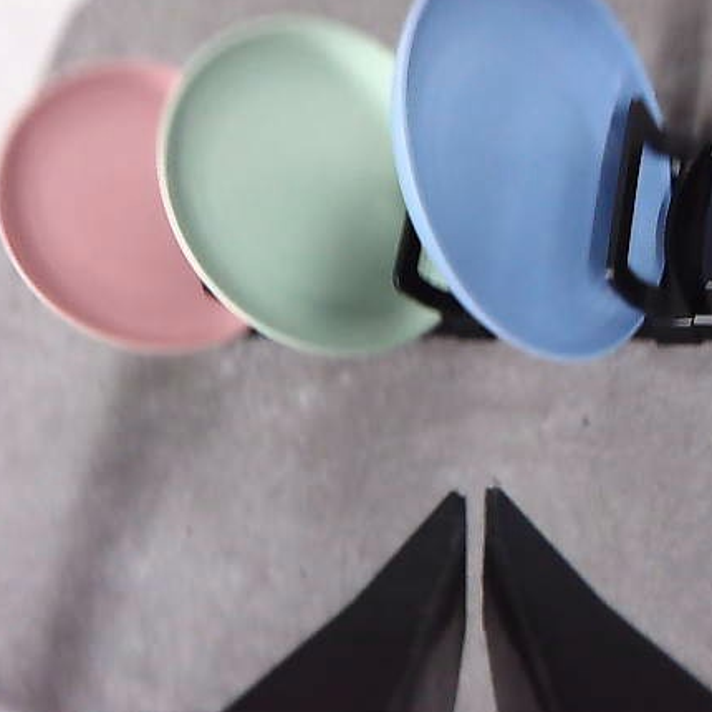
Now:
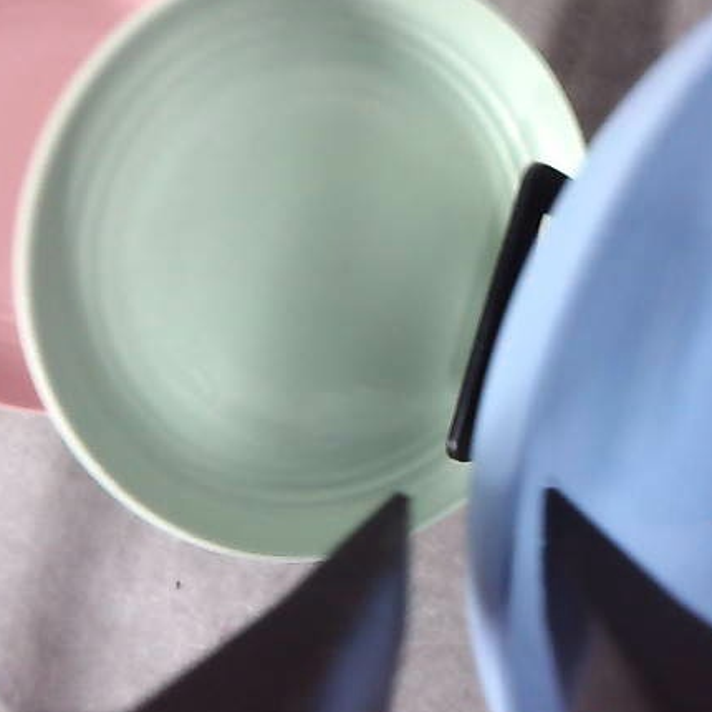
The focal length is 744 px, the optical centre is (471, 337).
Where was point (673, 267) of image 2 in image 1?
[483, 67]
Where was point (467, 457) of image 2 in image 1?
[408, 279]
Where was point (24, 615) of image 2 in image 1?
[39, 621]
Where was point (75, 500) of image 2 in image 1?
[99, 504]
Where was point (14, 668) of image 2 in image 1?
[23, 674]
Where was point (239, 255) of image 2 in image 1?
[270, 172]
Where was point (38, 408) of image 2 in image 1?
[115, 336]
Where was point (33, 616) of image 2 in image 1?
[49, 618]
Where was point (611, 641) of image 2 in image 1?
on the gripper
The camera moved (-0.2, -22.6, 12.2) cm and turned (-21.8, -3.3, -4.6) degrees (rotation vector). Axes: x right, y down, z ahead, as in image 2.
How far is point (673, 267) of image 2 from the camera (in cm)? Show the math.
In image 1: (483, 67)
Lens distortion: small
Without the rotation = (483, 67) rotated by (21.8, 3.3, 4.6) degrees = (576, -324)
Disparity in y = -324 - 267 = -591 px
Pixels from centre = -324 - 337 = -661 px
Depth = (focal length * move down - pixels from centre * move ahead) / disparity = (744 * (-22.6) - (-661) * 12.2) / (-591) = (-16814.4 - (-8064.2)) / (-591) = -8750.2 / (-591) = 14.8 cm
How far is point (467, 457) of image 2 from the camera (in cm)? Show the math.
In image 1: (408, 279)
Lens distortion: small
Without the rotation = (408, 279) rotated by (21.8, 3.3, 4.6) degrees = (465, -33)
Disparity in y = -33 - 457 = -490 px
Pixels from centre = -33 - 337 = -370 px
Depth = (focal length * move down - pixels from centre * move ahead) / disparity = (744 * (-22.6) - (-370) * 12.2) / (-490) = (-16814.4 - (-4514)) / (-490) = -12300.4 / (-490) = 25.1 cm
